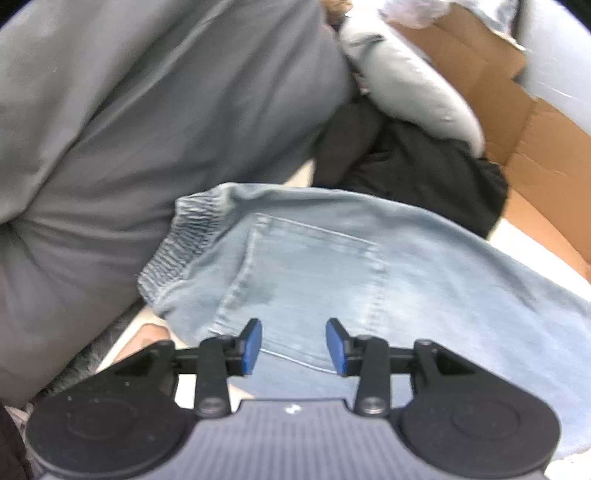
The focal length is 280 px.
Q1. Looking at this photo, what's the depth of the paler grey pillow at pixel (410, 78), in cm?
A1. 26.6 centimeters or so.

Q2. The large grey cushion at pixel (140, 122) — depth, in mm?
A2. Its depth is about 208 millimeters.

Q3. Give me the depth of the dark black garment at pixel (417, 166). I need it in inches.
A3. 11.7 inches, roughly.

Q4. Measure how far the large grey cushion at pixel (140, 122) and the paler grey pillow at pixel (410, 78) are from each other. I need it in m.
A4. Approximately 0.314 meters.

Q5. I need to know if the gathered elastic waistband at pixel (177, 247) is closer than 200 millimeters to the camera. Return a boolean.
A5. False

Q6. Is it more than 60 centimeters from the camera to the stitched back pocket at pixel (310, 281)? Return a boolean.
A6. False

